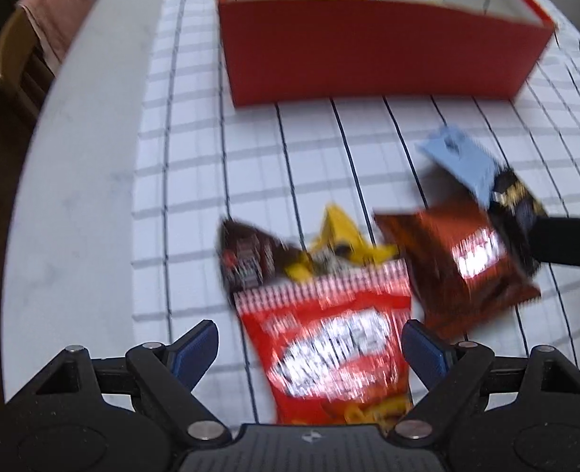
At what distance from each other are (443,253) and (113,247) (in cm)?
22.1

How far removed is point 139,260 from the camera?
0.764 feet

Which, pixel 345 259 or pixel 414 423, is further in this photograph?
pixel 345 259

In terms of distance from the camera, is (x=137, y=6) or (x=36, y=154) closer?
(x=36, y=154)

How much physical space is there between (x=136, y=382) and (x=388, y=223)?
0.572ft

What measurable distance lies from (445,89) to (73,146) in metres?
0.345

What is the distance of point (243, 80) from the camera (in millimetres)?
254

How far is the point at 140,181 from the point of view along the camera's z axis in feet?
0.847

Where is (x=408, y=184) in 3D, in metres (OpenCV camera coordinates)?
(0.088, -0.039, 0.252)

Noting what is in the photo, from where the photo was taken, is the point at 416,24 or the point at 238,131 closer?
the point at 416,24

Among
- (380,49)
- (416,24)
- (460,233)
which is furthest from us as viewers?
(380,49)

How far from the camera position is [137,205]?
0.250 meters

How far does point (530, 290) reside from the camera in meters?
0.172

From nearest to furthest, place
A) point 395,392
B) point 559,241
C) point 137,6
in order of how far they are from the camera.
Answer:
point 559,241 → point 395,392 → point 137,6

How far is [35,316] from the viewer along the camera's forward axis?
0.711 feet

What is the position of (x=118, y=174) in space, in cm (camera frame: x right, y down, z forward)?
(-14.0, -5.0, 26.3)

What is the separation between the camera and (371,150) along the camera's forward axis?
0.264 metres

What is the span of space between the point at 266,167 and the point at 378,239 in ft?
0.317

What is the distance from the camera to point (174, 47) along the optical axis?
326 mm

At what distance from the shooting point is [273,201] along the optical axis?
24.8 centimetres

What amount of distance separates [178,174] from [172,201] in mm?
24

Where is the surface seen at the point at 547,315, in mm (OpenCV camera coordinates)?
(190, 59, 207)

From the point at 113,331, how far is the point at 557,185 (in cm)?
38.0
